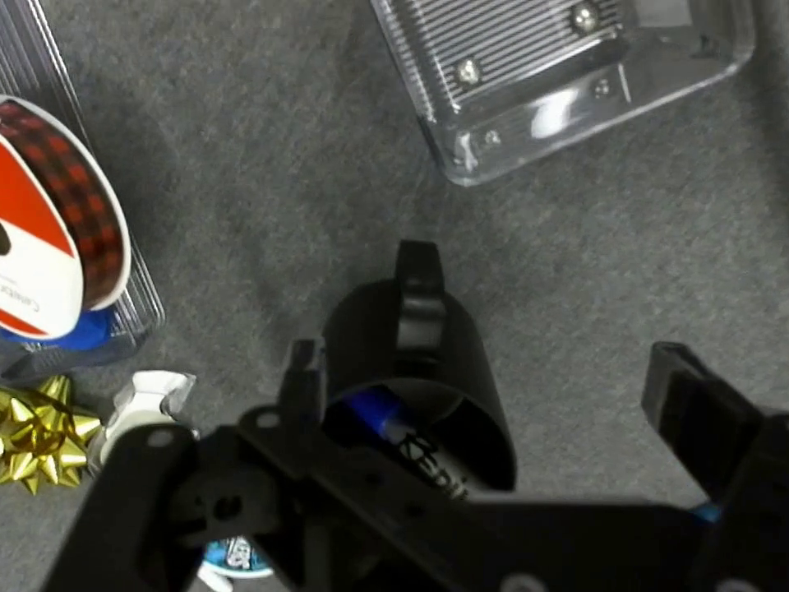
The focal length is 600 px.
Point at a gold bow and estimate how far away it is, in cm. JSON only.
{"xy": [39, 432], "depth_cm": 32.0}
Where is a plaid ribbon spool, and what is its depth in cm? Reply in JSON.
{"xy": [16, 218], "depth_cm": 23.2}
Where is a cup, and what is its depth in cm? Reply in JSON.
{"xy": [419, 328], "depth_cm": 20.4}
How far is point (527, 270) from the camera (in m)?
0.292
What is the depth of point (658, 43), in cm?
25.0
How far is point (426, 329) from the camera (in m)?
0.204
